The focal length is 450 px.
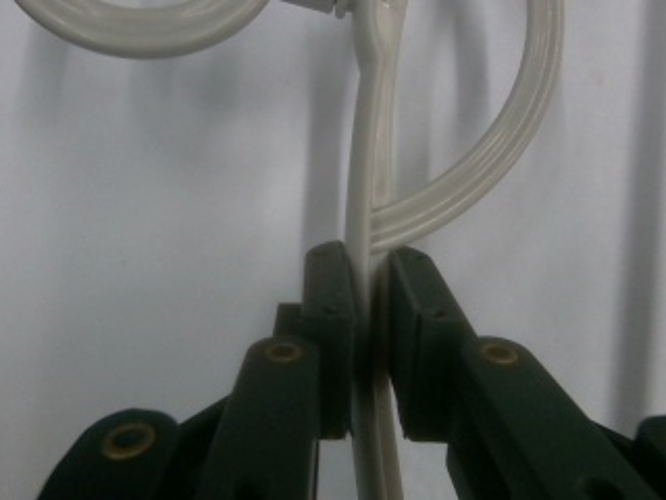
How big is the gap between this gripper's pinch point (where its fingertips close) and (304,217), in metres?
0.029

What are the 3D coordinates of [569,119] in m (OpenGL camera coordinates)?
(0.074, 0.041, -0.143)

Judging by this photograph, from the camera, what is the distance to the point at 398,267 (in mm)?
87

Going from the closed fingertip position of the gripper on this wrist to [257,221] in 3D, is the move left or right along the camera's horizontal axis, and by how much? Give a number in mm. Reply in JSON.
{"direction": "left", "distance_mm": 28}

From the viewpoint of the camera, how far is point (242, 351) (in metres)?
0.123

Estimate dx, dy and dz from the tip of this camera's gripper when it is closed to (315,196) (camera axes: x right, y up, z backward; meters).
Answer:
(-0.011, 0.022, -0.020)

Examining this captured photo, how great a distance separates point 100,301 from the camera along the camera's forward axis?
0.123m

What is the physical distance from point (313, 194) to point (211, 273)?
0.037 m

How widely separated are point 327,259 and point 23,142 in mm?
103

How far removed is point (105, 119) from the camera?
0.435 feet

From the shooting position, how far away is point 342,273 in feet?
0.281

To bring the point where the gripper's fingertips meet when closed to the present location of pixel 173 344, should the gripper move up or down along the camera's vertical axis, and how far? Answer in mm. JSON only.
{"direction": "down", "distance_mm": 19}

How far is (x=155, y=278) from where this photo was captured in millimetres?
125

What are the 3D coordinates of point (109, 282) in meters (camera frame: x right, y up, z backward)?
(-0.062, -0.009, -0.124)

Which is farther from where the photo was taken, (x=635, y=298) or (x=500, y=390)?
(x=635, y=298)

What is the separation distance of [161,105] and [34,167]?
0.134 ft

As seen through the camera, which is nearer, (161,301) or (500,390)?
(500,390)

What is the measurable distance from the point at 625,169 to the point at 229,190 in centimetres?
12.1

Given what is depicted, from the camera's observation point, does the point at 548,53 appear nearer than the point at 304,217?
Yes

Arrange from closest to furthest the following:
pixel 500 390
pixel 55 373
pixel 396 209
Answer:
pixel 500 390 → pixel 396 209 → pixel 55 373

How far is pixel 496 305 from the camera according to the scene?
0.430ft

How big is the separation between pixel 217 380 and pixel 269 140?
7.0 cm

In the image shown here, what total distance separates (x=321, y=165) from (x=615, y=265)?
0.092m

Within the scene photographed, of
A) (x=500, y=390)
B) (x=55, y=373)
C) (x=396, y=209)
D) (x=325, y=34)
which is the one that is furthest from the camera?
(x=325, y=34)

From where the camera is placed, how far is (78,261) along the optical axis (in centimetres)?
12.5

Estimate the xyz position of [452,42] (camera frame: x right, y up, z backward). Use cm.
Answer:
(3.8, 6.6, -14.5)

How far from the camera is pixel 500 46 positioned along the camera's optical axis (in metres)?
0.146
